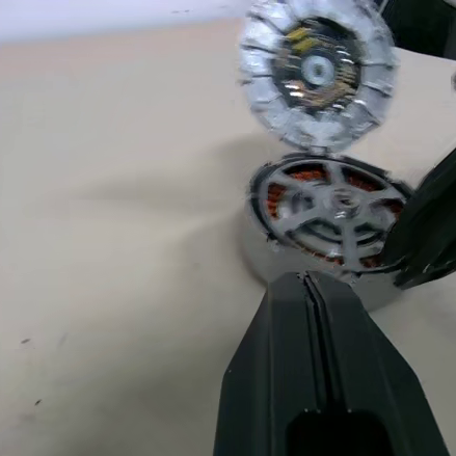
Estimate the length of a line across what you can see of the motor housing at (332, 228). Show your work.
True span ≈ 6.5 cm
Edge pixels: (245, 211), (385, 239)
Span in pixels = sqrt((385 - 245)^2 + (239 - 211)^2) = 143 px
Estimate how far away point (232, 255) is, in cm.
20.9
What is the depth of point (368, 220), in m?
0.191
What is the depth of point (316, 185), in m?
0.199
